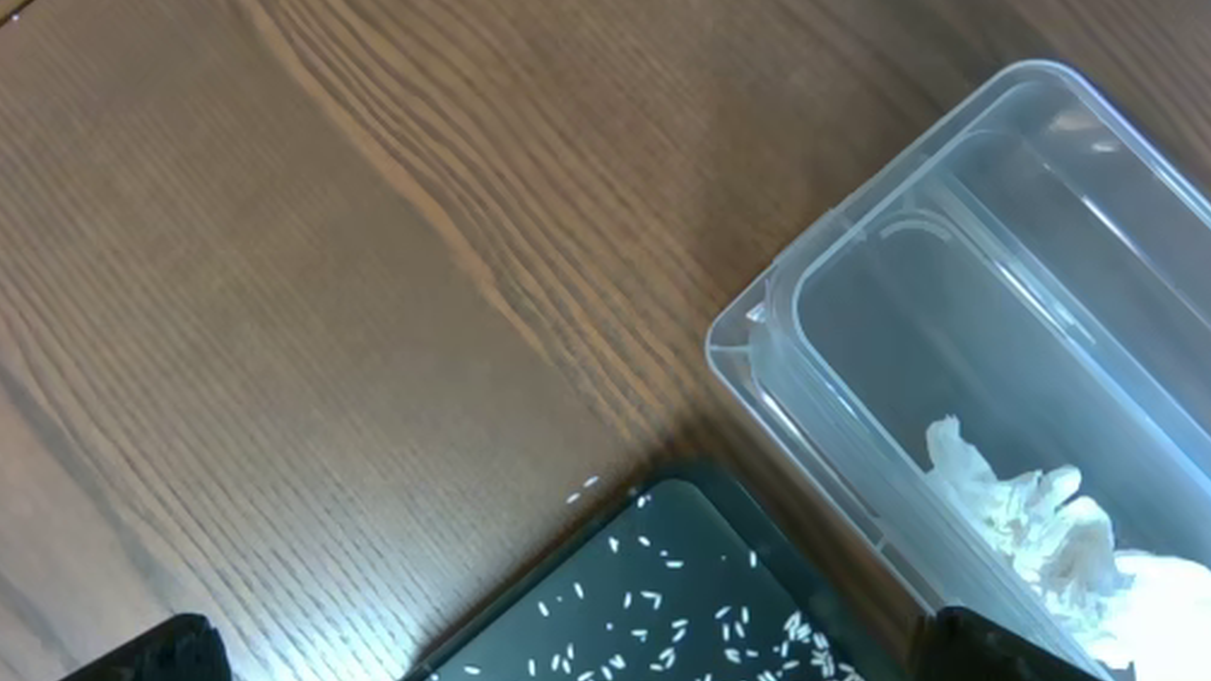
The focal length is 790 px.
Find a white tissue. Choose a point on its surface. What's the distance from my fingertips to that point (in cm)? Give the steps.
Where the fingertips would meet: pixel (556, 654), depth ~ 9.5 cm
White tissue: pixel (1139, 602), depth ~ 29.7 cm
Forward = object depth - fingertip depth = 29.7 - 9.5 = 20.2 cm
Right of the fingertips ~ 22.2 cm
Down from the fingertips ~ 5.3 cm
Straight-line distance = sqrt(forward**2 + right**2 + down**2) = sqrt(20.2**2 + 22.2**2 + 5.3**2) = 30.5 cm
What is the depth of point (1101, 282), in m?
0.36
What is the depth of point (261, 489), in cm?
34.9
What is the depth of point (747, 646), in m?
0.33
